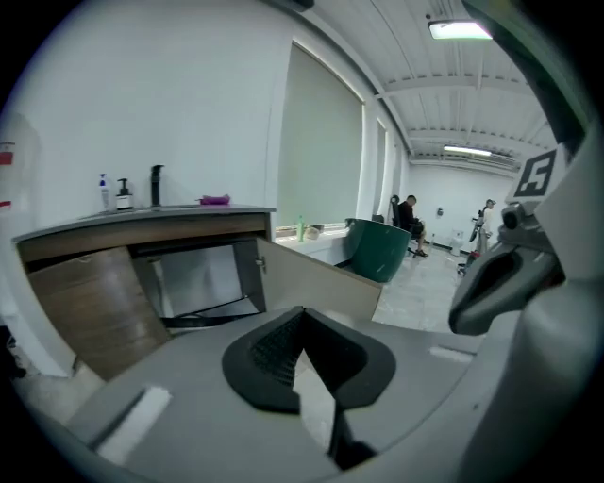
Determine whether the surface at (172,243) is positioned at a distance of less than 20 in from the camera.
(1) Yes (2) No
(1) Yes
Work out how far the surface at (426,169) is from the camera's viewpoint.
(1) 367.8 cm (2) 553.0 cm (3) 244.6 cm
(1) 367.8 cm
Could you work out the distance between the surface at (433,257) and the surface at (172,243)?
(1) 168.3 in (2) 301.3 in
(1) 168.3 in
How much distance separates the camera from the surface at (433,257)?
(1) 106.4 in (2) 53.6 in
(1) 106.4 in
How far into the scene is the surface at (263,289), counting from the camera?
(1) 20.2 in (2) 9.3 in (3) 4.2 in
(1) 20.2 in
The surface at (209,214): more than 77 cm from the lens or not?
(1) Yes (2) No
(2) No
